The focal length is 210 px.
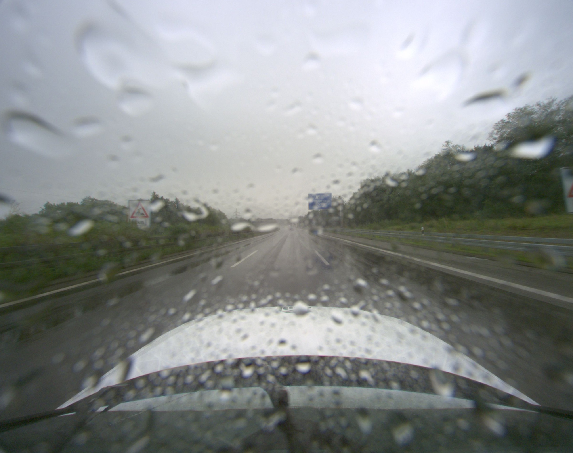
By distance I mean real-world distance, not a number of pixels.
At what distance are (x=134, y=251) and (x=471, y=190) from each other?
36038 mm

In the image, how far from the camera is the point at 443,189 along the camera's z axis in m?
29.0

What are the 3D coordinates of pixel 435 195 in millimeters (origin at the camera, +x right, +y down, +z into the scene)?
(25128, -5136, 37267)

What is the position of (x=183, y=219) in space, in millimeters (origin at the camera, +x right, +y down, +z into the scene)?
(-6534, -313, 13122)

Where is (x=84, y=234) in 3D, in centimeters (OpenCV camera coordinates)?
(-819, 37, 852)

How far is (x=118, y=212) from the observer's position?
39.3ft

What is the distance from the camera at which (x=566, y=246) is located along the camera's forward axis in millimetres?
9542

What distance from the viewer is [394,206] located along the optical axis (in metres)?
47.0

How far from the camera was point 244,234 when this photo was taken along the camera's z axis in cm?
3258

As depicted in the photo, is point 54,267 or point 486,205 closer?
point 54,267

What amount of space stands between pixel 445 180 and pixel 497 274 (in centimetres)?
2905

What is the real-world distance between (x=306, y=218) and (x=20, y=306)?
1803 inches

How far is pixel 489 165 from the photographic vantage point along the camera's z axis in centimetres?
2389

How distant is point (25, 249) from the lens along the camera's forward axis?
6273mm

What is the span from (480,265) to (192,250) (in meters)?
15.8

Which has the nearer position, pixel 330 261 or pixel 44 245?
pixel 44 245

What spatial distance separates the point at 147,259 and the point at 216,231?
1168cm

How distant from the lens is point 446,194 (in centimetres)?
3133

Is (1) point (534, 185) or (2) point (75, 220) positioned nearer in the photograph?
(1) point (534, 185)

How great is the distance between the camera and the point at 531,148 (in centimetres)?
797

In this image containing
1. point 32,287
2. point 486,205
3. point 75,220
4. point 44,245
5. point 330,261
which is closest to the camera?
point 32,287

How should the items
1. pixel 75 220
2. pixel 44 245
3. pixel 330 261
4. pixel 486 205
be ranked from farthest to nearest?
pixel 330 261
pixel 486 205
pixel 75 220
pixel 44 245

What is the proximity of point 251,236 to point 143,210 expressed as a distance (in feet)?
84.4
